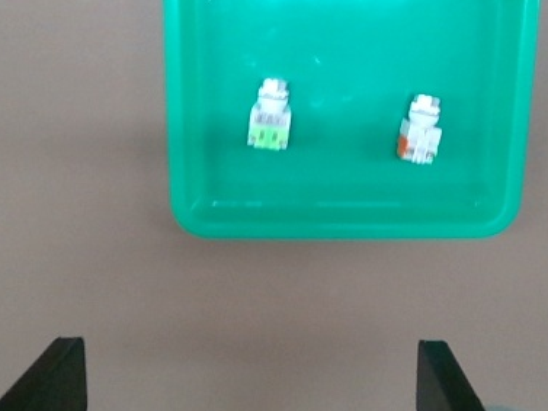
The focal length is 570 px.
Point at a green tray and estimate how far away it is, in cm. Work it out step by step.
Location: (364, 31)
Edge pixels: (167, 93), (529, 93)
Apparent size = 529 − 167 = 362 px
Real size ≈ 32.9 cm
Distance = focal length × real size / apparent size = 570 × 32.9 / 362 = 51.8 cm
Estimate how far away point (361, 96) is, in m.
0.54
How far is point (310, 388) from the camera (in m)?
0.61
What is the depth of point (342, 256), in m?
0.57
